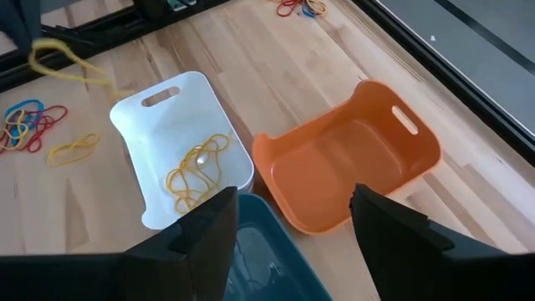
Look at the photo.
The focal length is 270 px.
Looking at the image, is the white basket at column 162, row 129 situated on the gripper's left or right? The lateral correction needed for the white basket at column 162, row 129 is to the left.
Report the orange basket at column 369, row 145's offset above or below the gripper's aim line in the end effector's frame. For the arm to point straight at the orange basket at column 369, row 145, its up/down shift in the tool frame is 3.1 inches down.
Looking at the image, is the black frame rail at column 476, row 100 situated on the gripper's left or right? The lateral correction needed for the black frame rail at column 476, row 100 is to the right.
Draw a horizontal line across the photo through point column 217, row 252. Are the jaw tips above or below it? In the photo, the jaw tips are above point column 217, row 252.
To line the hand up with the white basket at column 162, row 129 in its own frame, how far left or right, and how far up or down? To line the gripper up with the white basket at column 162, row 129 in its own frame, it should move 7.4 inches left and 2.5 inches down.
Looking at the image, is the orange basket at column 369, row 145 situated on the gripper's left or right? The lateral correction needed for the orange basket at column 369, row 145 is to the right.
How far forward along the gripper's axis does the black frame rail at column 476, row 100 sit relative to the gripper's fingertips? The axial distance from the jaws to the black frame rail at column 476, row 100 is 12.6 inches.
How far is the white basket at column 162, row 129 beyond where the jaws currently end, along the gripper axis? In the pointing direction, the distance still to close between the jaws and the white basket at column 162, row 129 is 12.6 inches.
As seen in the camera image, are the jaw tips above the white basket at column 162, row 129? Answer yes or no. No.
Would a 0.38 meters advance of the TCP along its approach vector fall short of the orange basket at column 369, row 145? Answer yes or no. no
